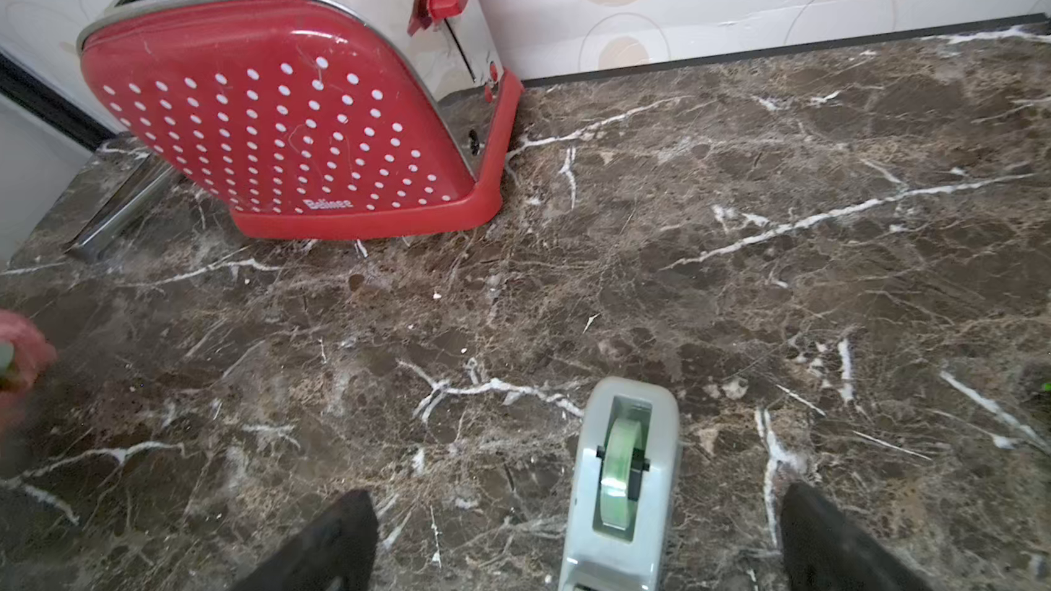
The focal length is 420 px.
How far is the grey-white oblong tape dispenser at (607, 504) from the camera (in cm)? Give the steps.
Actual size ≈ 5.3 cm
Edge pixels: (570, 498), (669, 514)
Apparent size = √((669 − 570)² + (514 − 498)²) = 100 px
Depth = focal length × actual size / apparent size = 420 × 5.3 / 100 = 22.3 cm
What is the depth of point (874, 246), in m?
0.30
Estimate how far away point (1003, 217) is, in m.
0.30
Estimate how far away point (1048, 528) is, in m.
0.22
